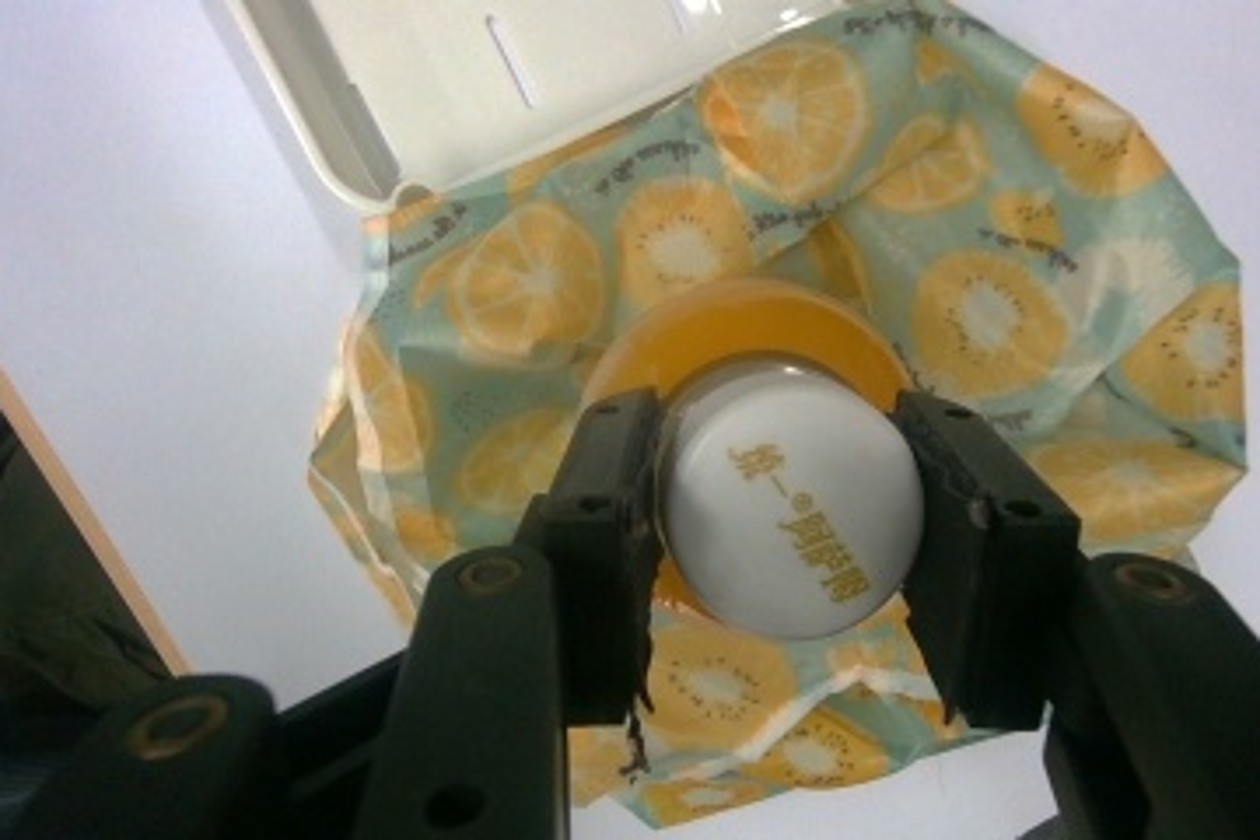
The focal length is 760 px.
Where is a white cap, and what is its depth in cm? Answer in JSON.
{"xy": [789, 488], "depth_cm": 9.0}
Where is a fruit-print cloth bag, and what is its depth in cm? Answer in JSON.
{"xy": [887, 166], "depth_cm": 23.4}
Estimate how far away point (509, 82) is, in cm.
27.2
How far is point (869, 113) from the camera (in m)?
0.223
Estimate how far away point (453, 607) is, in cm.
6.7
